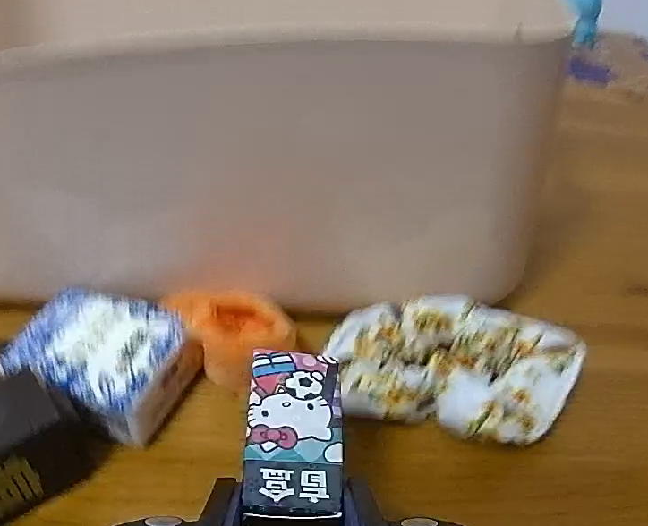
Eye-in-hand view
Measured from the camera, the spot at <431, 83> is 19.2 cm away.
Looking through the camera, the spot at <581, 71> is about 52.4 cm away.
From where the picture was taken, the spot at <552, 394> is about 20.7 cm away.
